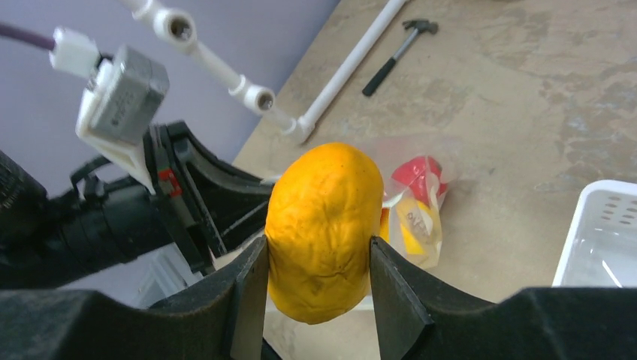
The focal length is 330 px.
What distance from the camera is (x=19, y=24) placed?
42.8 cm

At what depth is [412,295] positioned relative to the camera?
2.98 inches

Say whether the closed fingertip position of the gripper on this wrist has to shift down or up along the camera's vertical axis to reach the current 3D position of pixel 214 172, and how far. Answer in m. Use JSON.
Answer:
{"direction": "up", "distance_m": 0.034}

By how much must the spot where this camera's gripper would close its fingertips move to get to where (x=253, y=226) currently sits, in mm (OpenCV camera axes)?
(-57, 9, 124)

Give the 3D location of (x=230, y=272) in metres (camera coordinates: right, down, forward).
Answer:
(-0.027, 0.025, 0.094)

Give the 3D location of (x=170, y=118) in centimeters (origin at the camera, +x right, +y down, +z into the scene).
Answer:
(-28.6, -12.2, 60.4)

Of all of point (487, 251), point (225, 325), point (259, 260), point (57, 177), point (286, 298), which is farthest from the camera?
point (57, 177)

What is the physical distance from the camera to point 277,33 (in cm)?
68.6

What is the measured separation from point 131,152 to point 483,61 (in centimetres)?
49.0

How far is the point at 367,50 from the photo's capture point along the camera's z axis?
605 mm

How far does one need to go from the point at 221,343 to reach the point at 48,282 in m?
0.214

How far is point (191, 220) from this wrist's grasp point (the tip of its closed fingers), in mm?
113

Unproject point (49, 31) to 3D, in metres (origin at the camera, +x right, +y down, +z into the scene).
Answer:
(-0.383, -0.214, 0.450)

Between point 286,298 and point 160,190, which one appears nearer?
point 286,298

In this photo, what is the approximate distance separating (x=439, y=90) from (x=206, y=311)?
0.516m

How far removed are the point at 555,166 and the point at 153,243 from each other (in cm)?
42.6

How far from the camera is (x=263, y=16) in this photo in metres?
0.652

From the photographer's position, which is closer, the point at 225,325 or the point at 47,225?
the point at 225,325

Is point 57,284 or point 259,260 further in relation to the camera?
point 57,284

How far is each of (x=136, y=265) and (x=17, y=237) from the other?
56.7 cm

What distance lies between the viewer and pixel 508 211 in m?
0.390

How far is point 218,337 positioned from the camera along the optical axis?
68mm

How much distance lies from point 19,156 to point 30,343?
2.026ft

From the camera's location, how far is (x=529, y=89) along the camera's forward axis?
433 millimetres

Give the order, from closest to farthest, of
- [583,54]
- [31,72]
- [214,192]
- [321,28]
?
[214,192] → [583,54] → [31,72] → [321,28]

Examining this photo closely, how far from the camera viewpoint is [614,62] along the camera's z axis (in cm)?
39.2

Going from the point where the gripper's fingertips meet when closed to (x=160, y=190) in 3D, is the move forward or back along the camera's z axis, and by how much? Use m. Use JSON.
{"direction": "forward", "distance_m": 0.050}
